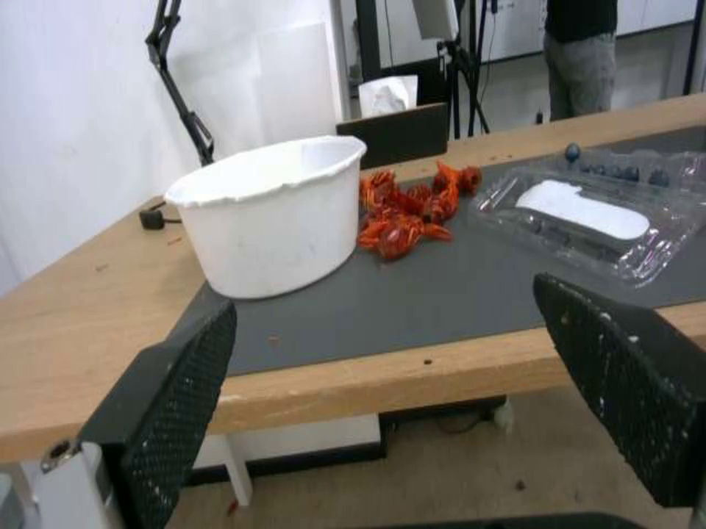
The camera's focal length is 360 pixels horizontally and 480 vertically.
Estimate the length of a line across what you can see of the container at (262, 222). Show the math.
Actual span ≈ 17.6 cm
Edges: (195, 250), (358, 184)
Span in pixels = √((358 − 195)² + (250 − 184)²) = 176 px
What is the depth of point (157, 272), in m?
0.475
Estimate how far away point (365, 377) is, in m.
0.254
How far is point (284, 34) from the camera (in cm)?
74.8
